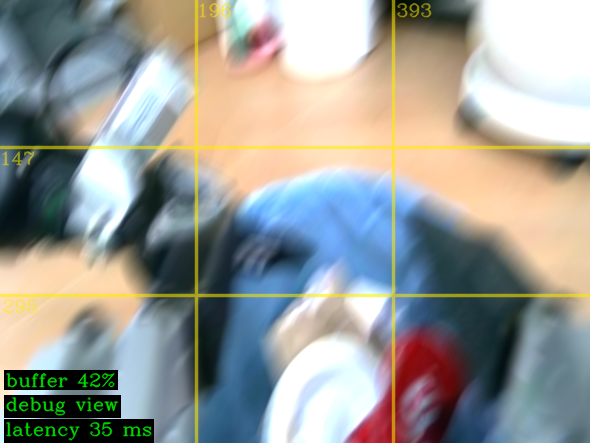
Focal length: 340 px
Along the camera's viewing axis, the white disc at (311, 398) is 23 centimeters out.
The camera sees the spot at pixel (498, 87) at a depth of 79 centimeters.
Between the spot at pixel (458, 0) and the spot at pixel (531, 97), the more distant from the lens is the spot at pixel (458, 0).
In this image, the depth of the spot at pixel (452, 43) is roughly 123 centimeters.
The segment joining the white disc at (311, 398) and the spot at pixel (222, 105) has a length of 109 centimeters.
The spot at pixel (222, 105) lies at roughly 121 centimeters from the camera.
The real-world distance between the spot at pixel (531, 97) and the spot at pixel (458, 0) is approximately 70 centimeters.
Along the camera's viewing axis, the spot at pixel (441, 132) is 91 centimeters out.
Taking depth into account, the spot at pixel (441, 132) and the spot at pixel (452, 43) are 47 centimeters apart.
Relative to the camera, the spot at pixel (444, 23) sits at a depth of 134 centimeters.
